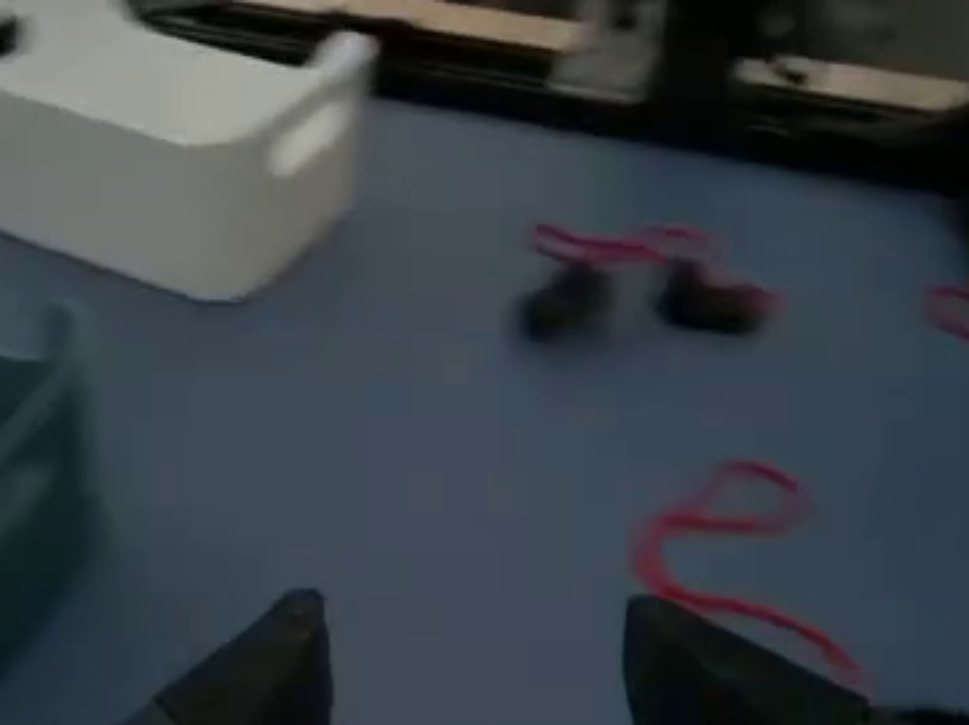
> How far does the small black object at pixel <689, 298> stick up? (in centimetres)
about 2.4 centimetres
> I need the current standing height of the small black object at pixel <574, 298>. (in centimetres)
about 1.9 centimetres
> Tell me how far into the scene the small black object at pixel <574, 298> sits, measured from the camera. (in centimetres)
about 38.4 centimetres
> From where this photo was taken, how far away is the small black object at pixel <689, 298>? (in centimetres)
about 39.2 centimetres
